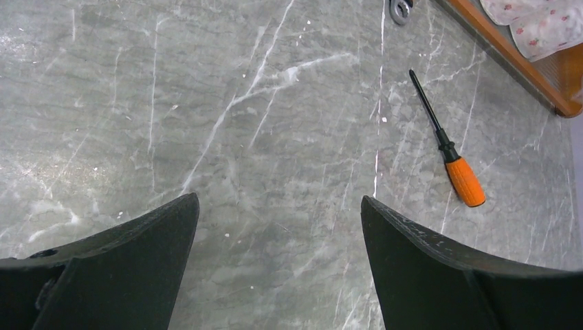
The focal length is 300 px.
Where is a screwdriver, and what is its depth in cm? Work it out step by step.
Position in the image: (462, 177)
Edge pixels: (409, 70), (477, 206)
Size in the image = sqrt((477 - 409)^2 + (206 - 70)^2) = 152 px
Real size: about 18.6 cm
Distance from the camera = focal length * real size / size in the image = 300 * 18.6 / 152 = 36.7 cm
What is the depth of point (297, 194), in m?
0.254
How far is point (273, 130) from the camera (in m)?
0.249
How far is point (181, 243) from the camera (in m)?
0.127
